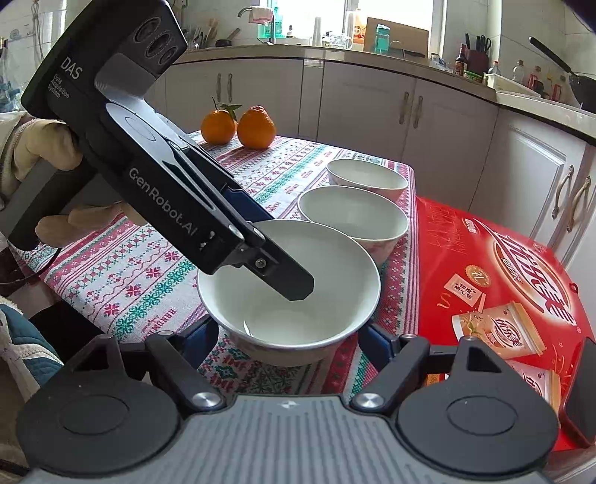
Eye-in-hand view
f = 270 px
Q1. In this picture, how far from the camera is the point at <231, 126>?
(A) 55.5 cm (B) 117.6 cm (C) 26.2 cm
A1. A

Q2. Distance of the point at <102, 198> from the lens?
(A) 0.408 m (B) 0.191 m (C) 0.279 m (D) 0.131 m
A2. D

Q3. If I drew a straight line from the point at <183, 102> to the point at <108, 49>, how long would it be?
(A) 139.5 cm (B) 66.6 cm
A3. A

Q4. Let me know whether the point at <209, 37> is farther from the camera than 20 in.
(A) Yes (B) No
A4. A

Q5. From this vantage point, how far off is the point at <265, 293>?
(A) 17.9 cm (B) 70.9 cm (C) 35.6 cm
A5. A

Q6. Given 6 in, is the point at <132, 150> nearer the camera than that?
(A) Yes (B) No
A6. A

